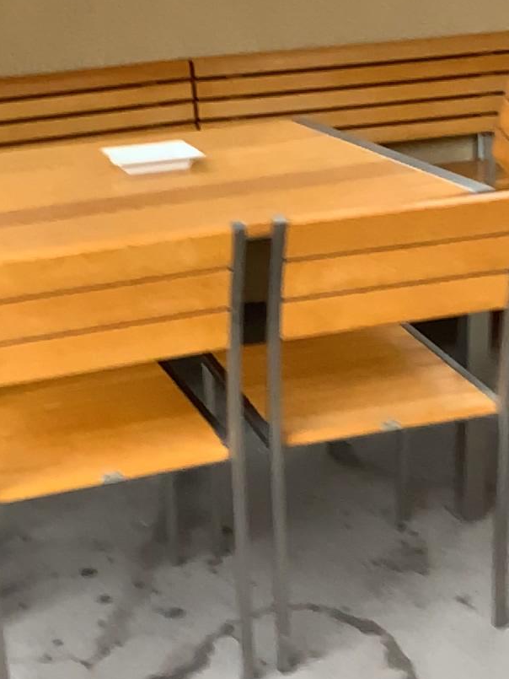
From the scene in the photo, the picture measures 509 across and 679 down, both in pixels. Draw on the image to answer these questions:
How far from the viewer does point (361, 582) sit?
8.90ft

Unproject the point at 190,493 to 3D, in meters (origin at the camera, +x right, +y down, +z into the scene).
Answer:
(-0.15, 0.35, 3.04)

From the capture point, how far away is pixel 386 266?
218 centimetres

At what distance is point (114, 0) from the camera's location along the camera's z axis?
394 centimetres

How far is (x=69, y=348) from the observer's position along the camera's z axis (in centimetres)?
201

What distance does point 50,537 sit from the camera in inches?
115

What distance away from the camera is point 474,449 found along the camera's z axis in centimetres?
313

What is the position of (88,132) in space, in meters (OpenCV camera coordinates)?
(-0.48, -0.60, 3.93)

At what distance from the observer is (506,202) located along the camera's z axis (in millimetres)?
2413

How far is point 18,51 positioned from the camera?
387 centimetres

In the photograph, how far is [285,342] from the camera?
8.26ft

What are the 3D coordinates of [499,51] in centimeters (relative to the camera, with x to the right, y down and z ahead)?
(77, -90, 422)
